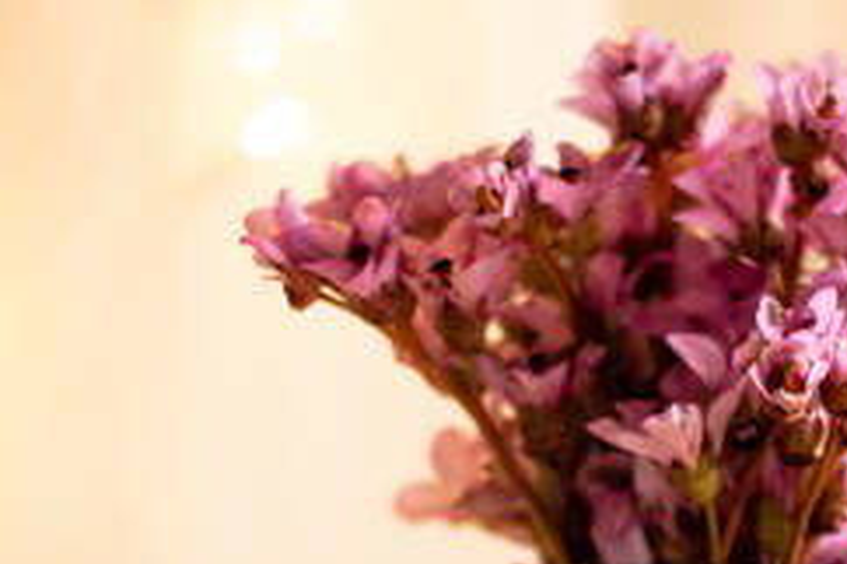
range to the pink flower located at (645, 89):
61 centimeters.
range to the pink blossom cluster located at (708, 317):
63 centimeters.
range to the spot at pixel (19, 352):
74 centimeters.
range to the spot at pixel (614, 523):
63 centimeters.
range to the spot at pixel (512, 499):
64 centimeters.
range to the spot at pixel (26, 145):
74 centimeters.
